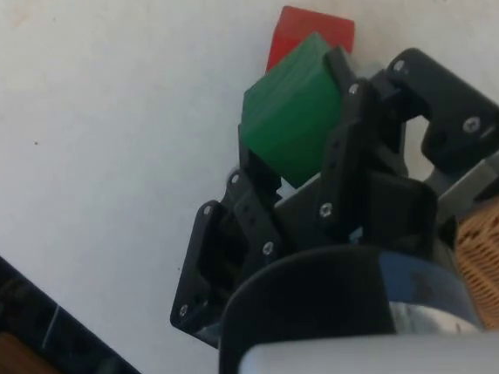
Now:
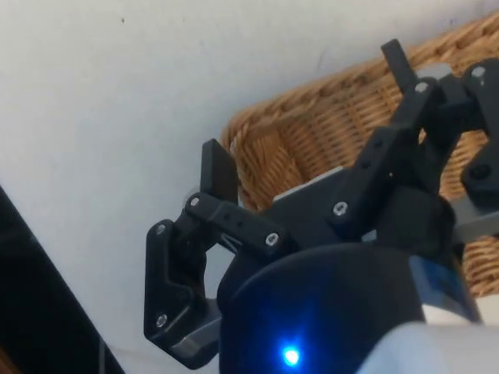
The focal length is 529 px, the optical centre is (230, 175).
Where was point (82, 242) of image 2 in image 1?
out of view
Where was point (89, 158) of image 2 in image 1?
[183, 344]
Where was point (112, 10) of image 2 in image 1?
[168, 265]
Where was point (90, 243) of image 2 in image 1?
out of view
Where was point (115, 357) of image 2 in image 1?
out of view
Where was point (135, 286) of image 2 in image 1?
out of view
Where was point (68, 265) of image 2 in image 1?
out of view
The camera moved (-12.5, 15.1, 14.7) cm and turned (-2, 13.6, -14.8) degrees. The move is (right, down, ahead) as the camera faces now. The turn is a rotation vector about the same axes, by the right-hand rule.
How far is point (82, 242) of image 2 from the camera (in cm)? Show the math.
Same point in image 1: out of view, so can't triangulate
Depth ≈ 50.2 cm
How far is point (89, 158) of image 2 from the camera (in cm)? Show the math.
Same point in image 1: (183, 344)
Lens distortion: small
With the camera's turn undone = (183, 344) rotated by (2, -13.6, 14.8) degrees = (11, 298)
Disparity in y = 298 − 158 = 140 px
Pixels from centre = 298 − 175 = 123 px
Depth = (focal length × move down − pixels from centre × move ahead) / disparity = (529 × 15.1 − 123 × 14.7) / 140 = (7987.9 − 1808.1) / 140 = 6179.8 / 140 = 44.1 cm
